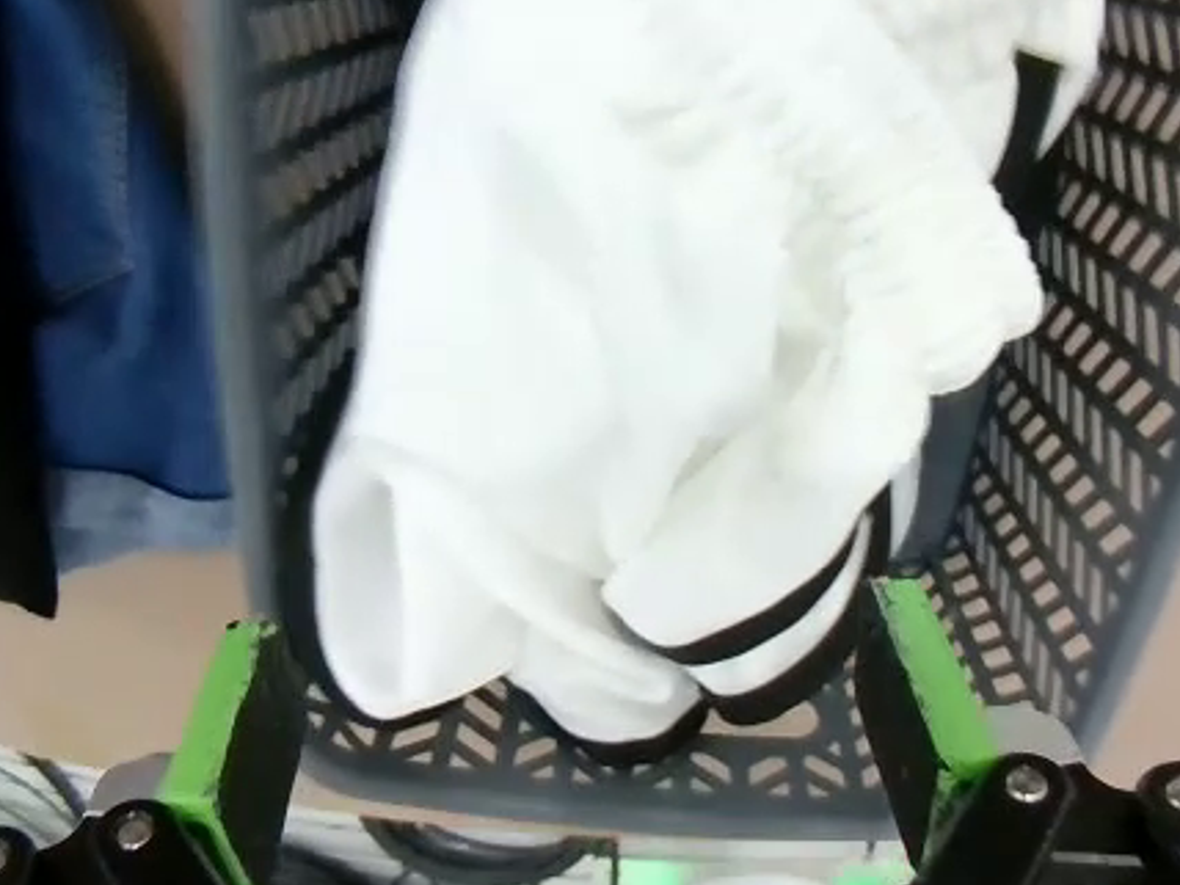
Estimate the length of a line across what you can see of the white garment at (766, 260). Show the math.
Actual span ≈ 12.6 cm
Endpoints: (385, 179), (1035, 318)
Apparent span = √((1035 − 385)² + (318 − 179)²) = 665 px
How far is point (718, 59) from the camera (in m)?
0.159
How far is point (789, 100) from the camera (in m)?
0.159
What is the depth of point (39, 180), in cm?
27.6
